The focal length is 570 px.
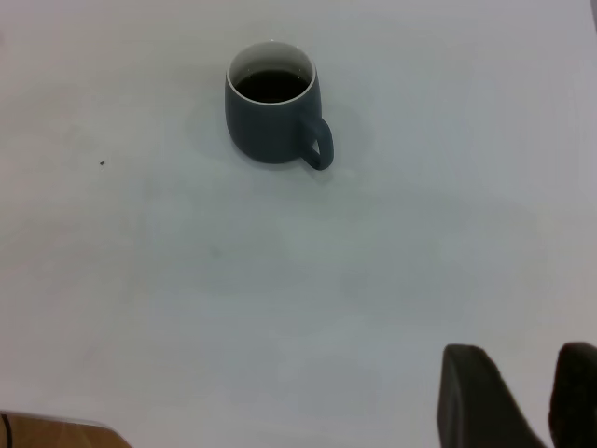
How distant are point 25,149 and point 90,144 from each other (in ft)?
0.20

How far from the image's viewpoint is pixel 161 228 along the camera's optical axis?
533mm

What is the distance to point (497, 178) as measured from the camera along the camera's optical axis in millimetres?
575

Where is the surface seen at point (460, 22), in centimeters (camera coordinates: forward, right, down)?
(68.7, 20.0, -24.7)

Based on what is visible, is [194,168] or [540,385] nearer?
[540,385]

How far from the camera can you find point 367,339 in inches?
19.18

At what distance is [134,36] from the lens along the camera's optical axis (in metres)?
0.66

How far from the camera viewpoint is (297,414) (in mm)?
454

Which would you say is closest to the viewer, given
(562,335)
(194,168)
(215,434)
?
(215,434)

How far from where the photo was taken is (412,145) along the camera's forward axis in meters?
0.59

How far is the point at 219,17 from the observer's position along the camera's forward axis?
677 millimetres

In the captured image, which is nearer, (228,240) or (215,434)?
(215,434)

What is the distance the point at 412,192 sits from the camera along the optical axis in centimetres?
56.3

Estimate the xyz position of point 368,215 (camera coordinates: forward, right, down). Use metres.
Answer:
(0.548, 0.073, -0.013)

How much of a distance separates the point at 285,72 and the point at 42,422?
371 millimetres

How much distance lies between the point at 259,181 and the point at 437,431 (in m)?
0.28

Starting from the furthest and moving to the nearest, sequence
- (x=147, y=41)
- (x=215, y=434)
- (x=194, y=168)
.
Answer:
(x=147, y=41) > (x=194, y=168) > (x=215, y=434)

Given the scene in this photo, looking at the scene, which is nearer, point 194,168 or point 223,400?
point 223,400

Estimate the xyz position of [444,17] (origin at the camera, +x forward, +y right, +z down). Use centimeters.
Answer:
(69.1, 18.2, -25.6)

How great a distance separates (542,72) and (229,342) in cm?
46.7

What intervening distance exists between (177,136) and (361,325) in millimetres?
270

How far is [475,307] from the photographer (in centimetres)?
50.5

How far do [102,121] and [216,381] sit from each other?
11.84 inches
